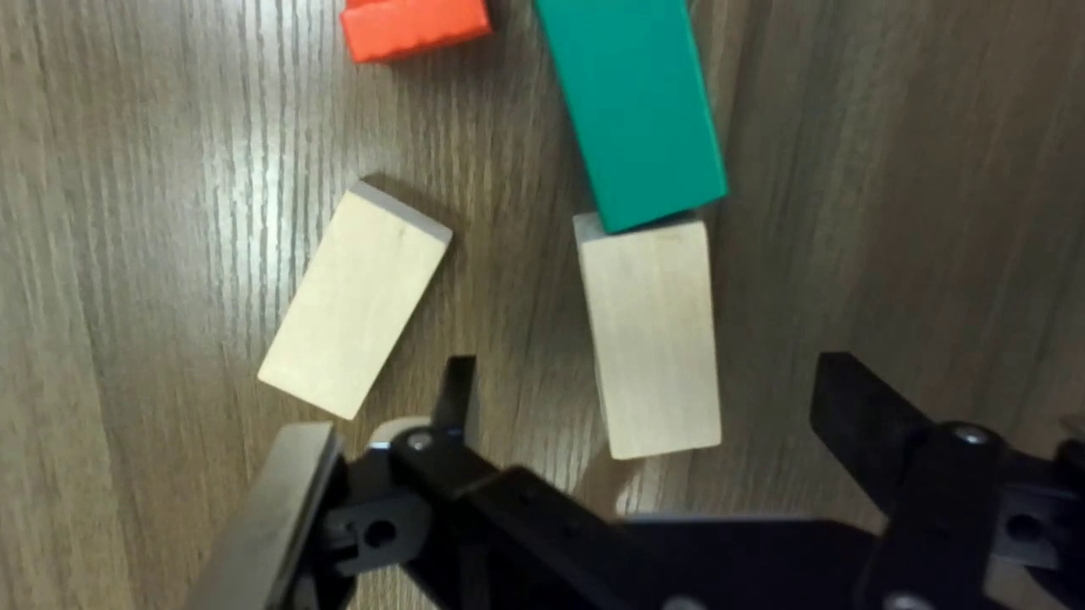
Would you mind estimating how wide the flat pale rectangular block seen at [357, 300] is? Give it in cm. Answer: Just about 2.9 centimeters.
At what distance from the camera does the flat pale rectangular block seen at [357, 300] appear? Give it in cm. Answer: It's 16.3 centimeters away.
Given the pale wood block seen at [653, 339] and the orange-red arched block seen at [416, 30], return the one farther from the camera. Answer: The pale wood block is further away.
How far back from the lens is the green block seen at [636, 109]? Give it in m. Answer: About 0.138 meters.
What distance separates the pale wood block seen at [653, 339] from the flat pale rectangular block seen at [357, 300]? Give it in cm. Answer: That's roughly 7.8 centimeters.
